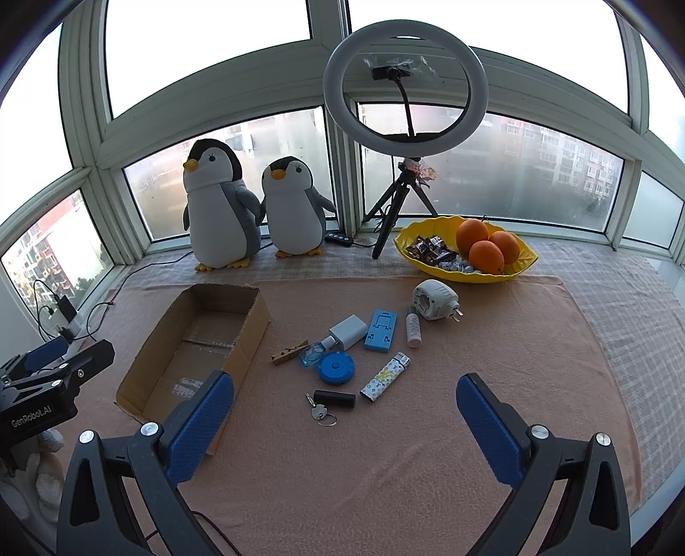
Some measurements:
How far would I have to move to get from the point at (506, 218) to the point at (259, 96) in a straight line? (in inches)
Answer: 26.2
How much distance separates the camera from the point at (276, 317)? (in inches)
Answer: 17.3
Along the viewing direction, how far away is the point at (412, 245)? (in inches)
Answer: 19.4
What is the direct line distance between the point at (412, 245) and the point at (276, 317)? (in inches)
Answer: 11.3
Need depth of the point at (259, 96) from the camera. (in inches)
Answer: 15.2
